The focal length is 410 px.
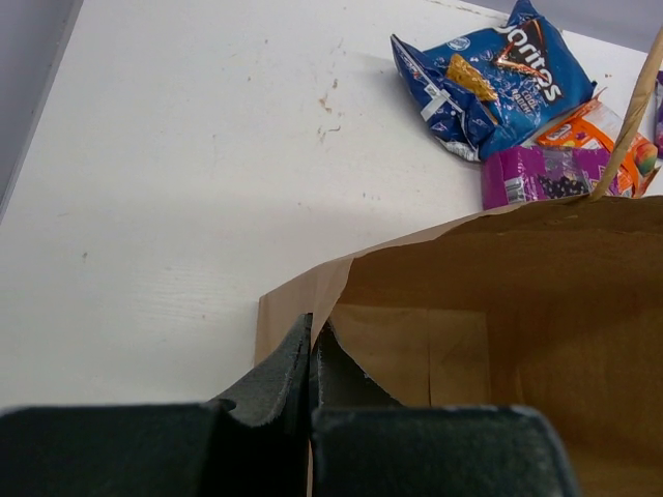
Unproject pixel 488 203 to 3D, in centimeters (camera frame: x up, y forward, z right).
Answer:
(6.0, 49.6, 18.5)

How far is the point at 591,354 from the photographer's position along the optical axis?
30.7cm

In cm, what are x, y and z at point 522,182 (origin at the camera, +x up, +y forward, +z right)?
(7.8, 45.5, 20.9)

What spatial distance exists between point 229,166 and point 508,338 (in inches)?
13.64

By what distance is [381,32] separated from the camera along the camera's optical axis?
0.554m

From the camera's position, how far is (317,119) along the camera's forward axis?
19.35 inches

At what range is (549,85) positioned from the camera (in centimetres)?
52.0

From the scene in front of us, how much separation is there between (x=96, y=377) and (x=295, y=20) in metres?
0.480

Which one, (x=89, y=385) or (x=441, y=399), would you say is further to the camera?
(x=441, y=399)

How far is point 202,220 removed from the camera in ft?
1.401

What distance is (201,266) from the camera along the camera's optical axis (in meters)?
0.413

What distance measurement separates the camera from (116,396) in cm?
36.5

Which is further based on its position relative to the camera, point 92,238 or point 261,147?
point 261,147

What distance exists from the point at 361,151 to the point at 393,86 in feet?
0.372

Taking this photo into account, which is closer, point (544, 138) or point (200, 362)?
point (200, 362)

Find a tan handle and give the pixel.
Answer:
[627,124]

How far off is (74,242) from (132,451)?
0.438 metres

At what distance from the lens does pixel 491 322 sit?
16.65 inches
